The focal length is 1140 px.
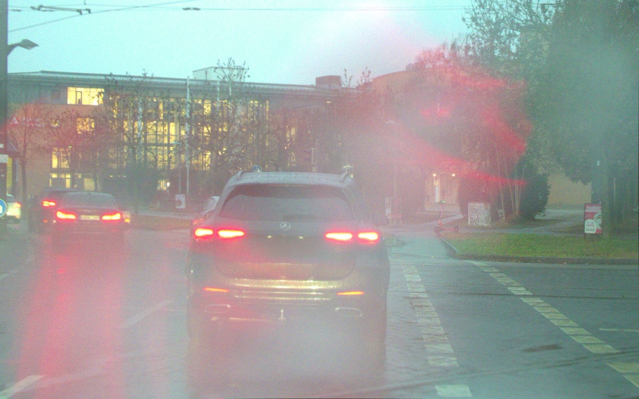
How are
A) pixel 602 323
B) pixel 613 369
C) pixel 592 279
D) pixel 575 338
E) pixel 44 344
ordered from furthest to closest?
pixel 44 344 → pixel 592 279 → pixel 602 323 → pixel 575 338 → pixel 613 369

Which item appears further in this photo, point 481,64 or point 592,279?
point 481,64

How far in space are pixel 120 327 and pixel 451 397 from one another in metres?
2.81

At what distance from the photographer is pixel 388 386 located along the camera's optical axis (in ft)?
30.9

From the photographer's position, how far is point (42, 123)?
115 ft

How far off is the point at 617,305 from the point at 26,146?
24.4m

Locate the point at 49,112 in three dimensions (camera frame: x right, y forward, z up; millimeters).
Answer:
(-8273, 35204, 2542)

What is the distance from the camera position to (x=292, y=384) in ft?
31.2

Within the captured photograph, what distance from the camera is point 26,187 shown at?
35139 mm

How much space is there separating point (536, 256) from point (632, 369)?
1775 centimetres

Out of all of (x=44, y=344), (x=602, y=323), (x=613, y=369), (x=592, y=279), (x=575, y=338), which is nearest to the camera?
(x=613, y=369)

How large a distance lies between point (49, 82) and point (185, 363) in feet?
88.8

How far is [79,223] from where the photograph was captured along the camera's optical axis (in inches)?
1121

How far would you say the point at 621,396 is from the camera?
27.2ft

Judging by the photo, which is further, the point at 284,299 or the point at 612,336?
the point at 612,336

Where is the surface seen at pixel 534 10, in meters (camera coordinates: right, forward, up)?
(5.42, 28.40, 4.58)

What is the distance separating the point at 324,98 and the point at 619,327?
4774mm

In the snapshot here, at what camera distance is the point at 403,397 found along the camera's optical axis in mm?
9407

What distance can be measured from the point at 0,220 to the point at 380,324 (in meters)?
27.4

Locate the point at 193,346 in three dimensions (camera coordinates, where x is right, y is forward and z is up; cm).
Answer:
(-104, 955, -126)

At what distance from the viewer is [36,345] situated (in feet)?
115

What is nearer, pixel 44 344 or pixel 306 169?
pixel 306 169

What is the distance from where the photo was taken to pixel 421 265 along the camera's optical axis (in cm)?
954
